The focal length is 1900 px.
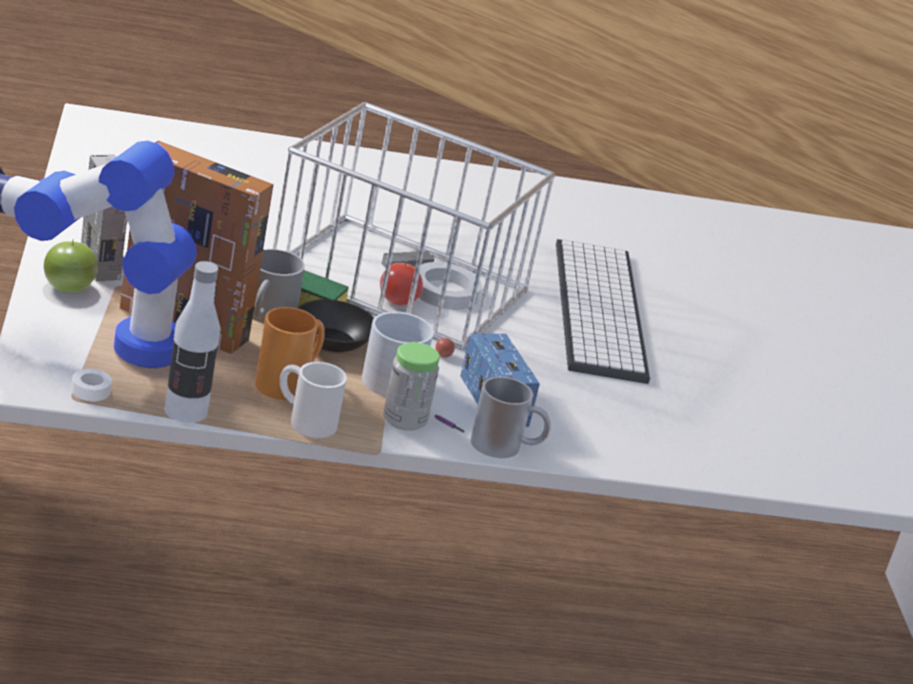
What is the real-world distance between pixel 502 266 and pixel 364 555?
1051 mm

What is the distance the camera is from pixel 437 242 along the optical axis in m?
3.250

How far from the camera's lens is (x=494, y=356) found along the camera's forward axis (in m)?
2.794

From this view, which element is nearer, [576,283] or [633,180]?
[576,283]

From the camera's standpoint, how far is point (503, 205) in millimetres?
3428

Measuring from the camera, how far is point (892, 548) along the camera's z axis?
4.228m

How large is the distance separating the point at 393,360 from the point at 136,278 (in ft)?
1.266

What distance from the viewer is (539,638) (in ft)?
12.164

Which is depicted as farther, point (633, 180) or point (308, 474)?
point (633, 180)

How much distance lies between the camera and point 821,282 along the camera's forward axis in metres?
3.406

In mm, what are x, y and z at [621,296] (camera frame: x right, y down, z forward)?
(276, -75, 3170)

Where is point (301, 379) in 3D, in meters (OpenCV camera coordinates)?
(-0.215, 0.052, 2.630)

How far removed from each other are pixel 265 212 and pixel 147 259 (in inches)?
7.48

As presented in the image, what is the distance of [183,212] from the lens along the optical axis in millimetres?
2738

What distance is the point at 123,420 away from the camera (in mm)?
2607

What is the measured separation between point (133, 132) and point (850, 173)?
8.299ft

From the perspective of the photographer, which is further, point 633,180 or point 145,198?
point 633,180

